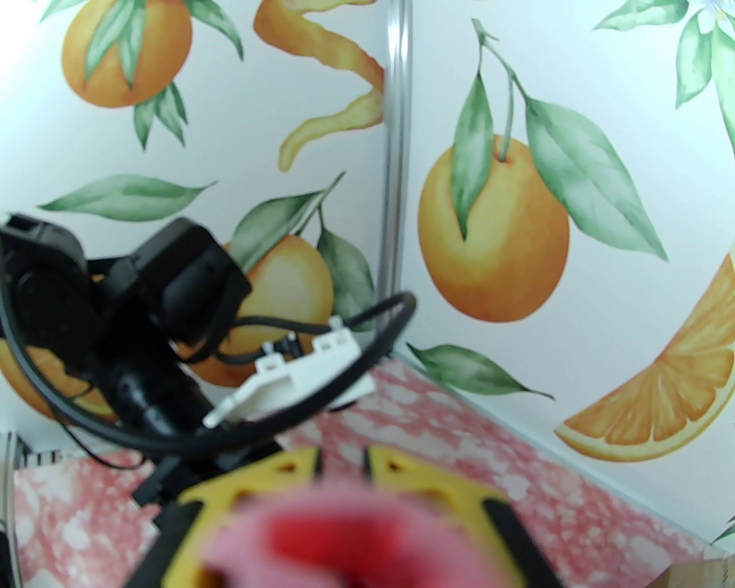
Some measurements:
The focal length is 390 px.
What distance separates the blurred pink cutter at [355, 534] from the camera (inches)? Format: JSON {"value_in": 2.1}
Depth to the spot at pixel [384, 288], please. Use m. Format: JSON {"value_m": 0.701}
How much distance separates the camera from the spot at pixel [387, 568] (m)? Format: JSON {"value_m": 0.044}
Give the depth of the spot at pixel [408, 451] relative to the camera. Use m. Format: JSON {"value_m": 0.472}
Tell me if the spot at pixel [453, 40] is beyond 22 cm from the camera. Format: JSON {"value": true}
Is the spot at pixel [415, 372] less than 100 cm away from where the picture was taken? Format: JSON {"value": true}
